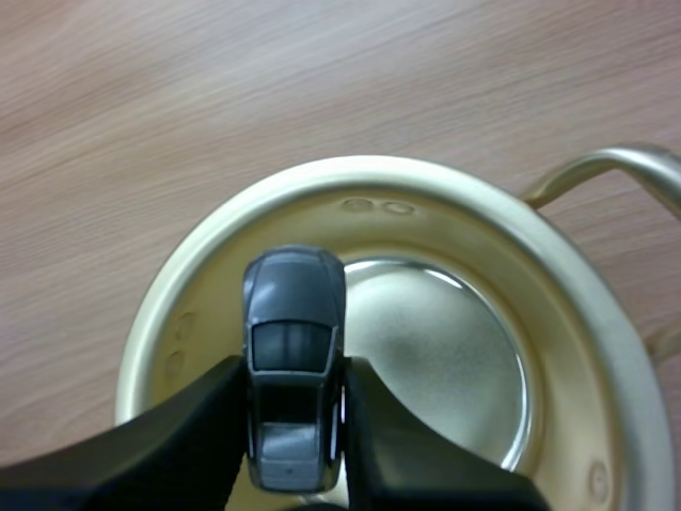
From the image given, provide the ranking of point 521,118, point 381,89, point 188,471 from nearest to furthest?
point 188,471, point 521,118, point 381,89

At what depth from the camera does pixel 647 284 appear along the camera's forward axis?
0.167 m

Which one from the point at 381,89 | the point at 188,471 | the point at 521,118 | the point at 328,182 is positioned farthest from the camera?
the point at 381,89

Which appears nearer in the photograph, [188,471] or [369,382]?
[188,471]

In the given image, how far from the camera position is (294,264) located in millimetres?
101

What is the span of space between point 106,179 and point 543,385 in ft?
0.852

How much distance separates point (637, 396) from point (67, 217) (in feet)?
0.966

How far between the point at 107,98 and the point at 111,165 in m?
0.045

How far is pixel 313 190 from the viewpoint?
0.139 meters

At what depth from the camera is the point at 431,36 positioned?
207 mm

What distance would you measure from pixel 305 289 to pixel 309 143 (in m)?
0.136

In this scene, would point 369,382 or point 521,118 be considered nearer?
point 369,382

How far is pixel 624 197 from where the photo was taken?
0.173 m

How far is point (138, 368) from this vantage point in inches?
5.85

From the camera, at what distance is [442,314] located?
0.603ft

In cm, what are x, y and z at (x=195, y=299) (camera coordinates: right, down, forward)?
(-5.4, 1.6, 15.3)

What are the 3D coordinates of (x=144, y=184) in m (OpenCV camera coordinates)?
(-0.115, -0.042, 0.244)

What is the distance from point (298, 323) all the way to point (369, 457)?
0.139ft

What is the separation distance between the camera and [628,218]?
0.564ft

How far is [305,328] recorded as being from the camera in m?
0.100

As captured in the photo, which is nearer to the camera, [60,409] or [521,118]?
[521,118]

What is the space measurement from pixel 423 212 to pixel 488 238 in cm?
2.3

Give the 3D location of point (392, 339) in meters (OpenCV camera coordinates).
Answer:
(0.024, 0.038, 0.188)
